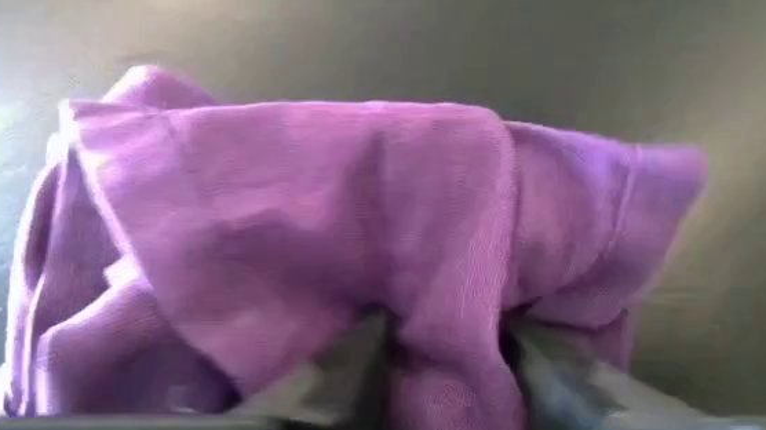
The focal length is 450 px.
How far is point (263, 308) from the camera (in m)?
0.082
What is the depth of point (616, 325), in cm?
9.3
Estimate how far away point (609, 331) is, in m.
0.093
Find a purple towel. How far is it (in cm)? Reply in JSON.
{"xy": [229, 221], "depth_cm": 7.8}
